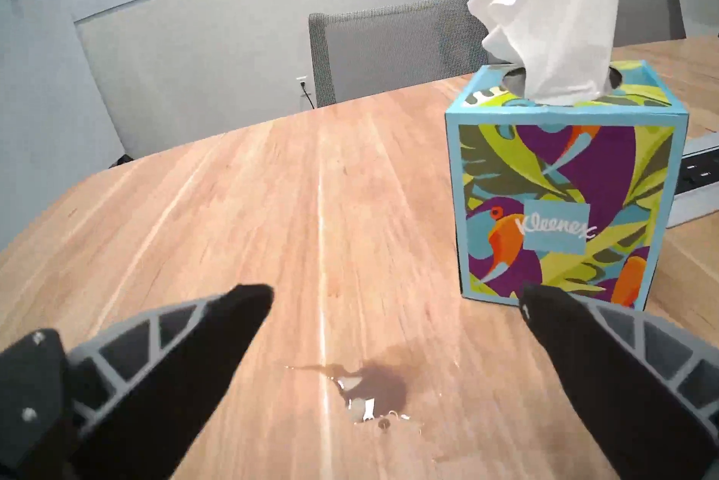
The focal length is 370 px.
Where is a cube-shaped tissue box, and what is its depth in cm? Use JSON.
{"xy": [564, 192], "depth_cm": 18.3}
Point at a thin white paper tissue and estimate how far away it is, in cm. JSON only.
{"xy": [547, 3], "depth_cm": 16.6}
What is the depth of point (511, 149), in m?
0.183
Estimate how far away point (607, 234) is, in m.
0.185
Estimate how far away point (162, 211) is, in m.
0.444
